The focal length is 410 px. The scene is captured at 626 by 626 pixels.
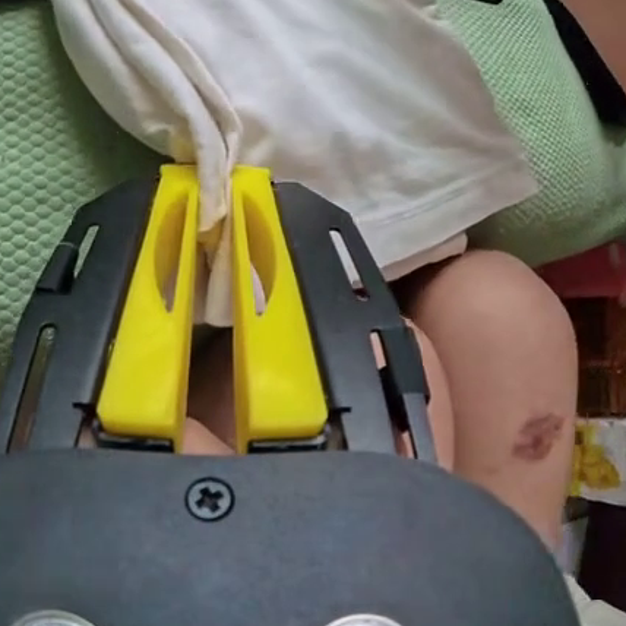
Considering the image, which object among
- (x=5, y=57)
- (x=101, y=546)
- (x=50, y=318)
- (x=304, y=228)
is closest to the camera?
(x=101, y=546)

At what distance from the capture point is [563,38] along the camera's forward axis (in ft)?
1.124

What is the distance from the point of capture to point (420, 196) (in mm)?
227

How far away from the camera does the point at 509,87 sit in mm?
285

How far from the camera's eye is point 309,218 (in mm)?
103

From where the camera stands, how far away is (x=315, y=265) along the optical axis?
93 mm

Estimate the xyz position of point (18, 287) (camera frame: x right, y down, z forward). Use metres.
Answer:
(-0.122, -0.004, 0.143)

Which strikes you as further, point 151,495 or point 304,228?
point 304,228

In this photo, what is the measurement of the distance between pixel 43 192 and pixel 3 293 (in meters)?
0.048

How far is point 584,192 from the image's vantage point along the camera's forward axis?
1.141 ft

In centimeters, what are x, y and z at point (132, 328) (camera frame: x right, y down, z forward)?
(-3.4, 0.4, 7.5)

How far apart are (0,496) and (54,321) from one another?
3.6 centimetres

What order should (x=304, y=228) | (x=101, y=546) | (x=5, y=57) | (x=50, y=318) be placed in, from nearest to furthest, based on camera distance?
(x=101, y=546) → (x=50, y=318) → (x=304, y=228) → (x=5, y=57)

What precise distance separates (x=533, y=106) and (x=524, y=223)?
0.101 meters

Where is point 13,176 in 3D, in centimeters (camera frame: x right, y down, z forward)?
(-12.5, -5.2, 13.5)

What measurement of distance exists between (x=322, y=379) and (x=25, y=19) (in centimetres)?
19.9

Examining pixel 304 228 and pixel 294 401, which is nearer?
pixel 294 401

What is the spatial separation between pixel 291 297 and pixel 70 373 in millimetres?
46

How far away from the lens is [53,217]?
14.6 centimetres

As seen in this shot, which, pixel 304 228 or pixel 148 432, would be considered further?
pixel 304 228

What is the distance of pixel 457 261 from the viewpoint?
249 millimetres

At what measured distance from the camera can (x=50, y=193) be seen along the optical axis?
0.473ft

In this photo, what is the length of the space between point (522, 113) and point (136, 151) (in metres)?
0.300
